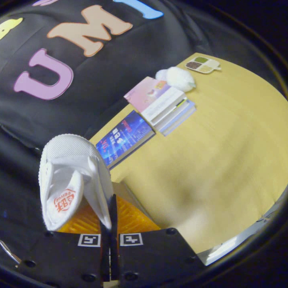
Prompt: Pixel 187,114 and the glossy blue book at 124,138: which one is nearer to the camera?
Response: Pixel 187,114.

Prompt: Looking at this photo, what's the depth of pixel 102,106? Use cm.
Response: 73.0 cm.

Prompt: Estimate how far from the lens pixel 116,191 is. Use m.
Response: 0.318 m.

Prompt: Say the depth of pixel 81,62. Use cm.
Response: 47.7 cm.

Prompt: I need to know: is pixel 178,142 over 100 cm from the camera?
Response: No.

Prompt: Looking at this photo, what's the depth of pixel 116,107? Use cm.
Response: 76.9 cm.

